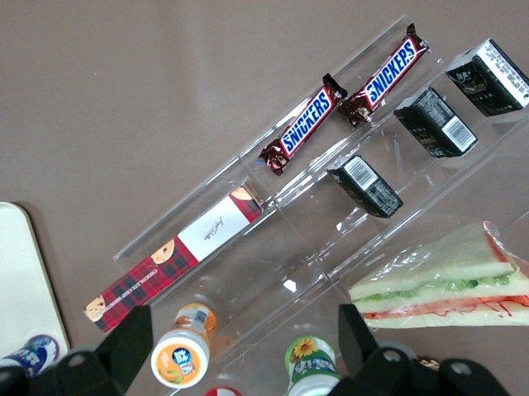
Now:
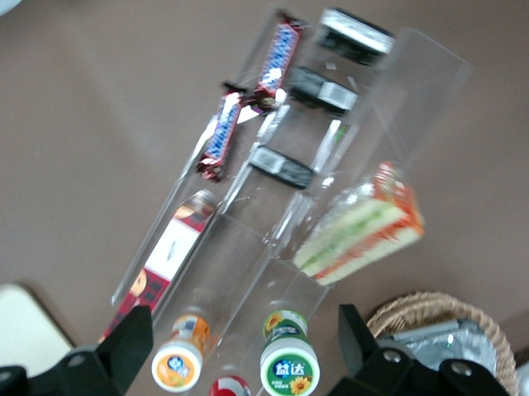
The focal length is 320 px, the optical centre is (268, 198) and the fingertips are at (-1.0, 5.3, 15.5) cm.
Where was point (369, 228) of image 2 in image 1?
[478, 291]
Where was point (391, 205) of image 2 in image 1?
[522, 276]
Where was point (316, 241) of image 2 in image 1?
[392, 279]
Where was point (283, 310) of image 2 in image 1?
[317, 338]
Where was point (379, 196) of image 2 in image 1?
[507, 261]
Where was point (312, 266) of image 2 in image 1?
[370, 302]
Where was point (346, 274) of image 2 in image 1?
[411, 326]
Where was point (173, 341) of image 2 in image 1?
[184, 331]
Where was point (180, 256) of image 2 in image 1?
[219, 240]
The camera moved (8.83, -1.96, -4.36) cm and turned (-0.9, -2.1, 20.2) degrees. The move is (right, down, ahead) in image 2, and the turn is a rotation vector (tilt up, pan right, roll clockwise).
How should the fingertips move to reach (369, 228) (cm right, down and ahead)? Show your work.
Same point in image 1: (478, 291)
Lens distortion: small
With the camera's turn undone = (478, 291) rotated by (0.9, 2.1, -20.2) degrees = (513, 206)
Parallax in x = 513 - 369 = 144 px
Pixels from centre = 513 - 268 = 245 px
Depth = (focal length * move right - pixels from centre * move ahead) / parallax = (320 * 8.83 - 245 * (-4.36)) / 144 = (2825.6 - (-1068.2)) / 144 = 3893.8 / 144 = 27.0 cm
Right of the camera ≈ 8.7 cm
Down from the camera ≈ 2.6 cm
From the fingertips = (right, down, depth) - fingertips = (8.7, 2.6, 27.0) - (-1.0, 5.3, 15.5) = (9.7, -2.7, 11.5) cm
Between the fingers? no
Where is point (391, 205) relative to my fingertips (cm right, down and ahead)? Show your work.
Same point in image 1: (522, 276)
Lens distortion: small
With the camera's turn undone = (522, 276) rotated by (0.9, 2.1, -20.2) degrees = (552, 176)
Parallax in x = 552 - 391 = 161 px
Pixels from centre = 552 - 268 = 284 px
Depth = (focal length * move right - pixels from centre * move ahead) / parallax = (320 * 8.83 - 284 * (-4.36)) / 161 = (2825.6 - (-1238.24)) / 161 = 4063.84 / 161 = 25.2 cm
Right of the camera = (x - centre x) * depth / focal length = (391 - 268) * 25.2 / 320 = 9.7 cm
Down from the camera = (y - centre y) * depth / focal length = (205 - 198) * 25.2 / 320 = 0.6 cm
From the fingertips = (right, down, depth) - fingertips = (9.7, 0.6, 25.2) - (-1.0, 5.3, 15.5) = (10.7, -4.7, 9.7) cm
Between the fingers? no
